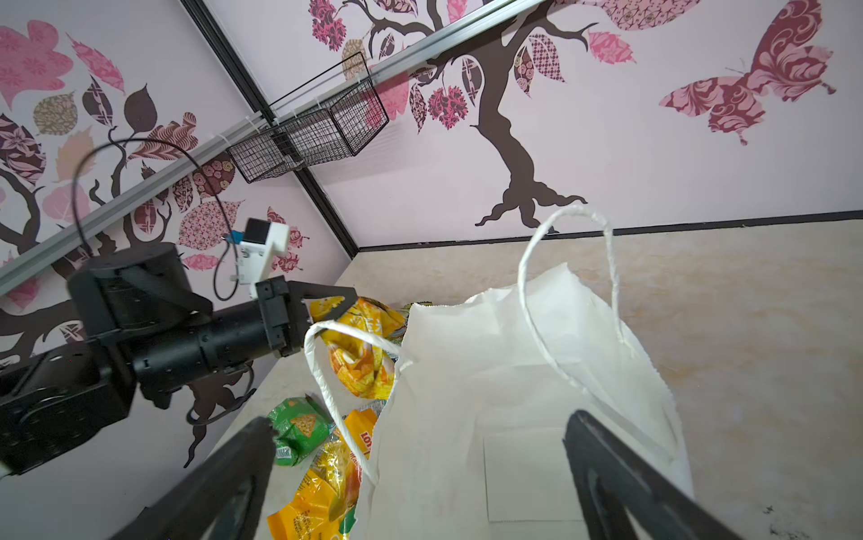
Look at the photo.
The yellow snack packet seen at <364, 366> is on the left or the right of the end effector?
left

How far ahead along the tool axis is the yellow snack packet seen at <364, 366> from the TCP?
19.8 centimeters

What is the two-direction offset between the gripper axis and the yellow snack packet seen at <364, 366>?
6.1 centimeters left; 17.7 centimeters down

